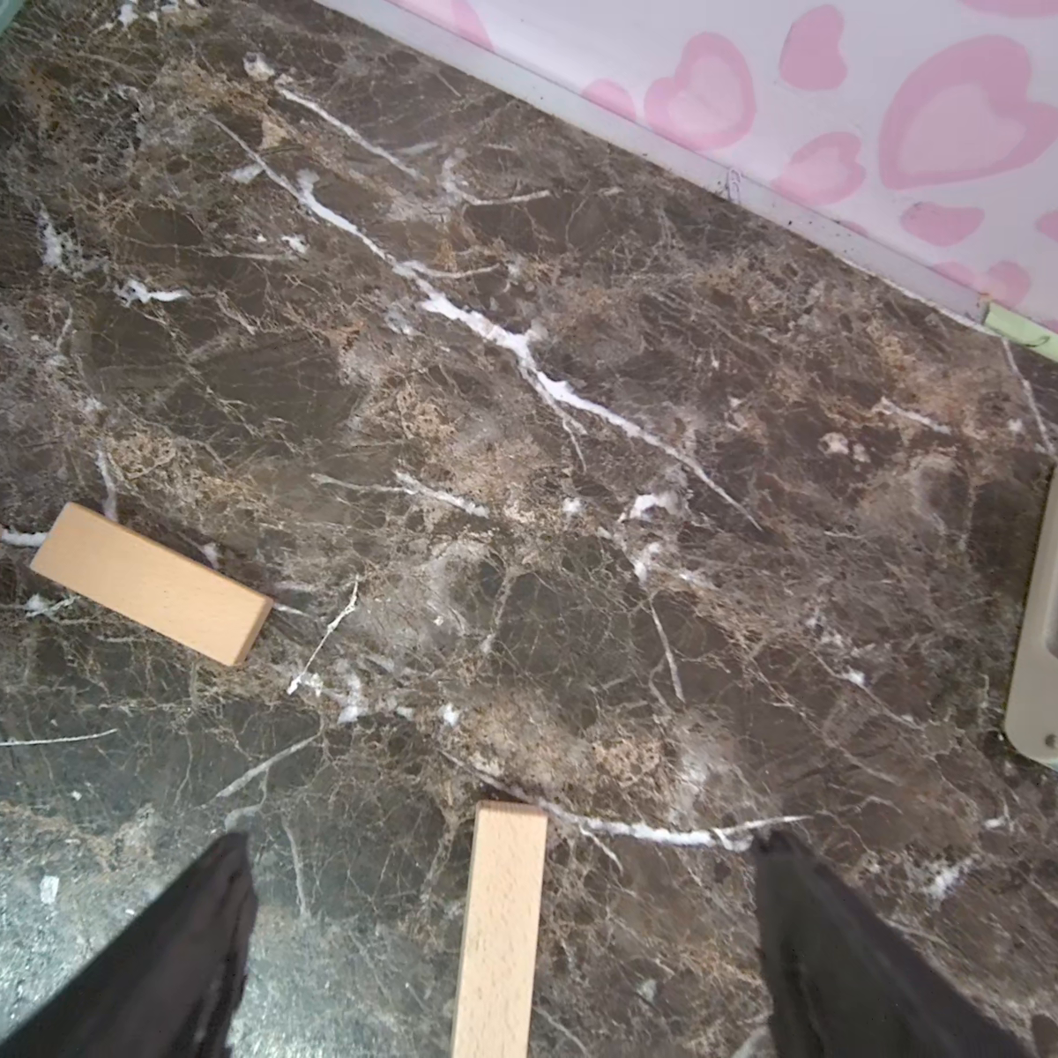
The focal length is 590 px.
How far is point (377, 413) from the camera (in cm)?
28.1
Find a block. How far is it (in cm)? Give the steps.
Location: (94, 556)
Edge pixels: (48, 534), (256, 635)
Size in the image = √((256 − 48)² + (635 − 534)²) = 231 px
Actual size ≈ 9.2 cm
Depth = focal length × actual size ÷ size in the image = 590 × 9.2 ÷ 231 = 23.5 cm
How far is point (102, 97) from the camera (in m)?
0.288
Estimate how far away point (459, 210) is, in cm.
30.3
